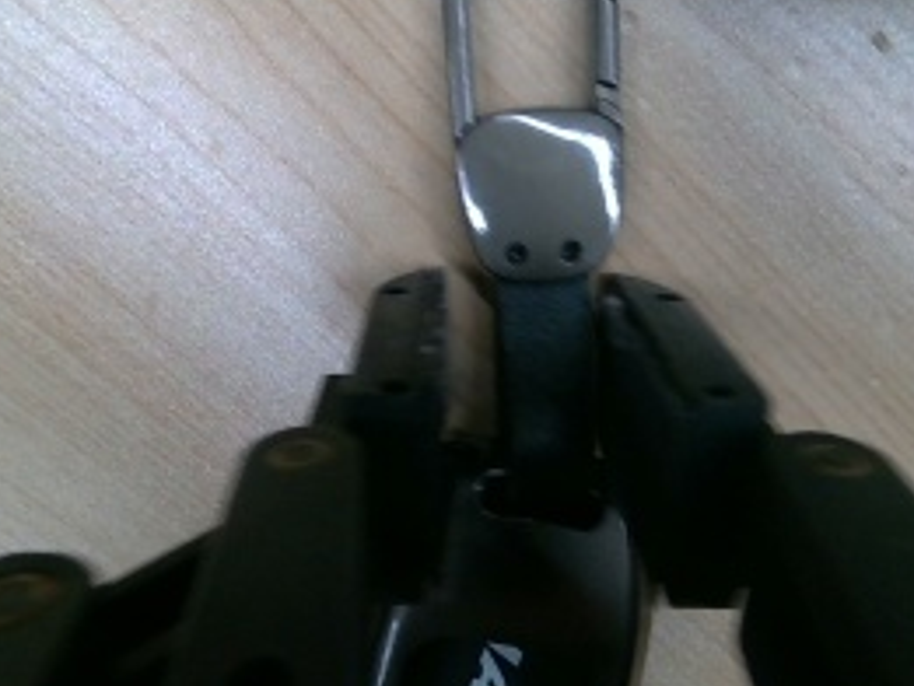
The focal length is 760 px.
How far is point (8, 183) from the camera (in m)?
0.104
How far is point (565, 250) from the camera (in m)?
0.087
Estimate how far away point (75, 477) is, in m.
0.116
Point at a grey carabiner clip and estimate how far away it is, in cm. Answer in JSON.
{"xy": [537, 155], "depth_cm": 8.3}
